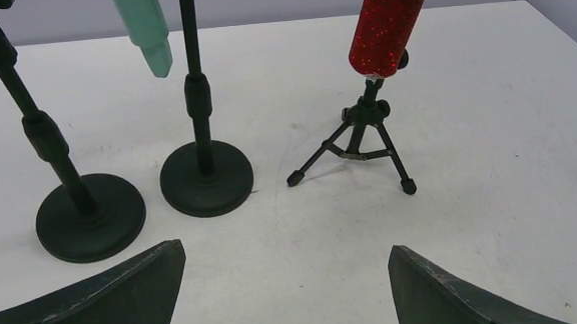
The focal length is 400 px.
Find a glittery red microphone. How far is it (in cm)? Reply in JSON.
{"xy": [392, 6], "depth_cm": 25.1}
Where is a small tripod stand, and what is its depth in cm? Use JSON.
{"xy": [370, 111], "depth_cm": 43.4}
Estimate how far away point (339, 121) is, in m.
0.562
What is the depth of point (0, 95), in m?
0.524
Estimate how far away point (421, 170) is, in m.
0.523
